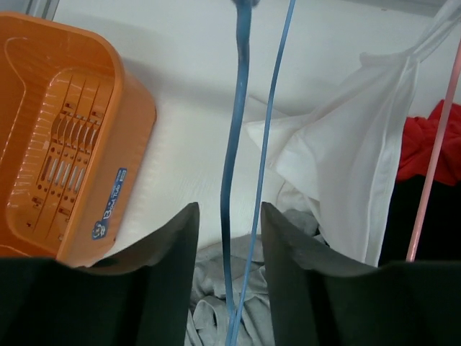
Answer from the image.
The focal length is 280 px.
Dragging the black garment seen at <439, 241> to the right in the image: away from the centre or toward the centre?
away from the centre

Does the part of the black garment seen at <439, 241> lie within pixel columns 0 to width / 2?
no

